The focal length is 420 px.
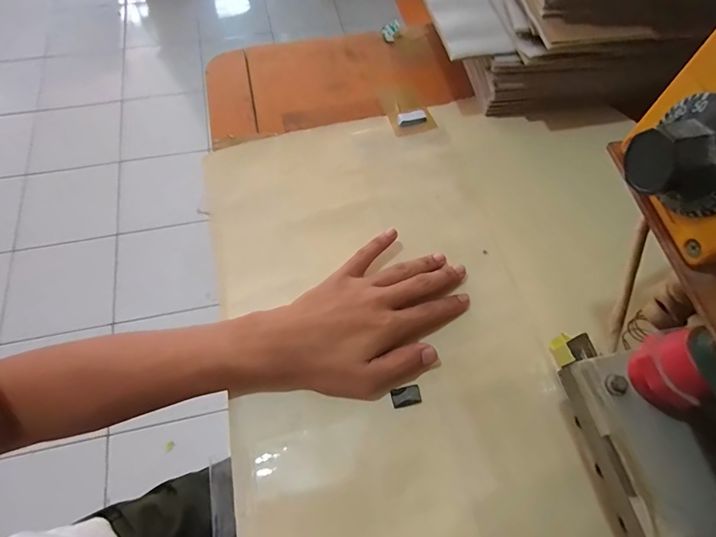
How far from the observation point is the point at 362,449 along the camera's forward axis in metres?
0.320

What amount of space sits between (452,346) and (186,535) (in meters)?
0.403

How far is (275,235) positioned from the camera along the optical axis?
0.400m

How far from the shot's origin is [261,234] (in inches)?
15.71

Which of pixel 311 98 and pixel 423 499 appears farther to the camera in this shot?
pixel 311 98

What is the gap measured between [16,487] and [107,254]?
2.414 ft

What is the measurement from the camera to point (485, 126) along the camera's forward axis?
48.2 centimetres

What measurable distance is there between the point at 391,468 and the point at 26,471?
1.204 metres

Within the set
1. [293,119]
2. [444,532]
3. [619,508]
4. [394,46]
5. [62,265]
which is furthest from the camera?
[62,265]

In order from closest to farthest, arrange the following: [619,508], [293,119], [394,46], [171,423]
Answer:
[619,508], [293,119], [394,46], [171,423]

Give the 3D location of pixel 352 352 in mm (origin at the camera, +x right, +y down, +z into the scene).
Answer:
(-4, 63, 312)

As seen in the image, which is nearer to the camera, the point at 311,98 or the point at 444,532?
the point at 444,532

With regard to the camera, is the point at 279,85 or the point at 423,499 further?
the point at 279,85

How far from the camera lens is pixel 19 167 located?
1911 mm

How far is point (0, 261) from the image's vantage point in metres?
1.459

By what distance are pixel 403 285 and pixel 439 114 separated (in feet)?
0.798

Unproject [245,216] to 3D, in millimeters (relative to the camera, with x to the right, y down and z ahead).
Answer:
(-110, -51, 410)

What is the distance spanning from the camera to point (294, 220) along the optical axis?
1.340 ft

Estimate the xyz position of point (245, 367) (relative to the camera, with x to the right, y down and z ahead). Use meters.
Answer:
(-0.083, 0.073, 0.308)

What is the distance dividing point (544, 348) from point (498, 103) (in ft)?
0.911

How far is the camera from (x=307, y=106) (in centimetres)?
49.6

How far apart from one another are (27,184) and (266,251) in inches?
64.16

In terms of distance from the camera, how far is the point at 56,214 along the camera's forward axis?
4.866 ft
